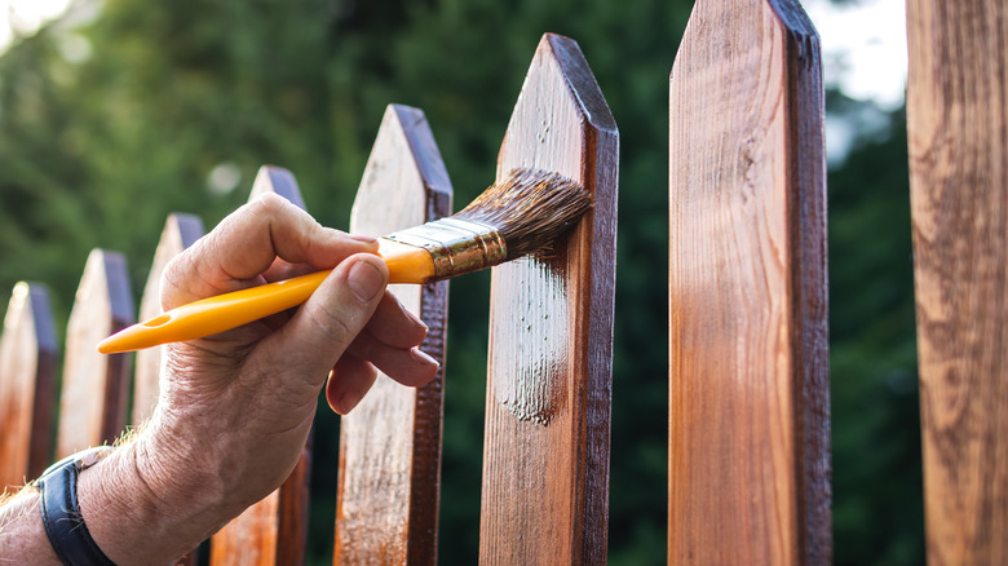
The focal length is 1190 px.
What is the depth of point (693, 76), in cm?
57.1
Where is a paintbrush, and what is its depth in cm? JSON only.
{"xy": [405, 255], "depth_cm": 54.6}
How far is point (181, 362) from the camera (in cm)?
57.8
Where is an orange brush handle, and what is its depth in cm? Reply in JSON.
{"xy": [253, 304], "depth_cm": 52.5}
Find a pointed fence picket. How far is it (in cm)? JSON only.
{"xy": [392, 407], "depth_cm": 70.7}
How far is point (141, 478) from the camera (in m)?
0.598
